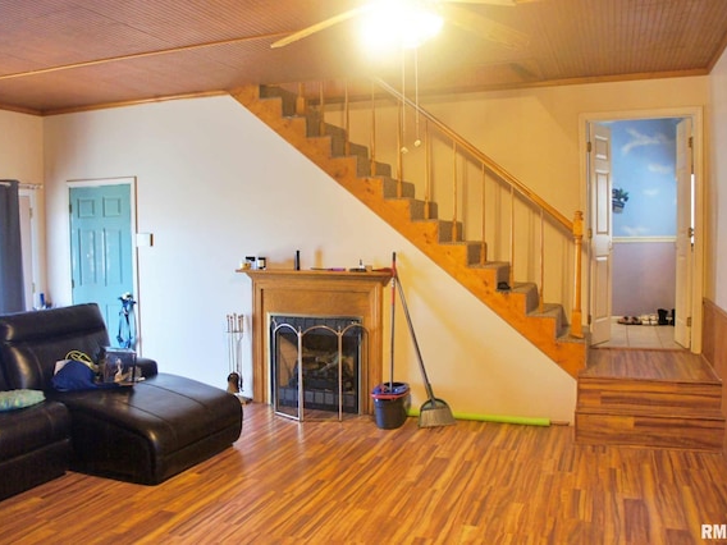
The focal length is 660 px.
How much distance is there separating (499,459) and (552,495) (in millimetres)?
583

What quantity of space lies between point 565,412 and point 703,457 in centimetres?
93

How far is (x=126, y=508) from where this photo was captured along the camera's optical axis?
350 centimetres

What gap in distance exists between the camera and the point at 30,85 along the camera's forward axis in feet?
18.0

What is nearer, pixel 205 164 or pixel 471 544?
pixel 471 544

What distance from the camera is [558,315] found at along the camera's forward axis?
5.09 metres

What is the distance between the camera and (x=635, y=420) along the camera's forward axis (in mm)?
4419

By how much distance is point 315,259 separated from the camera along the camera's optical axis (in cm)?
549

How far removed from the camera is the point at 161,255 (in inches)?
238

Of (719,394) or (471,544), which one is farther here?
(719,394)

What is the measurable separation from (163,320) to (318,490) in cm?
296

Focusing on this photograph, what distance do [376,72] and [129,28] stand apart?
199 centimetres

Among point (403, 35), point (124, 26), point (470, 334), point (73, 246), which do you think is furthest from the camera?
point (73, 246)

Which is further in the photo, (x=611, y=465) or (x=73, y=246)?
(x=73, y=246)

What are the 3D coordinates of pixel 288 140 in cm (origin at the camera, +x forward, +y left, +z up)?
(548, 62, 109)

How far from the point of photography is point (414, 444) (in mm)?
4506

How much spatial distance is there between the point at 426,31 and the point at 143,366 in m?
3.06

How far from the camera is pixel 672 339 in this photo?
20.4ft

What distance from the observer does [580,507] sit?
11.4 ft

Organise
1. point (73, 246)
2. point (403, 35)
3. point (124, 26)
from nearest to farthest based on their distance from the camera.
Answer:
point (403, 35) < point (124, 26) < point (73, 246)

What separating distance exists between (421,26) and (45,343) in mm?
3177

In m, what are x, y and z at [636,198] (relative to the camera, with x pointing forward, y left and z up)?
(7.78, -3.18, 0.86)

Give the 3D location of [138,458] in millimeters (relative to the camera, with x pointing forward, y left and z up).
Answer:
(3787, 1288, -1068)
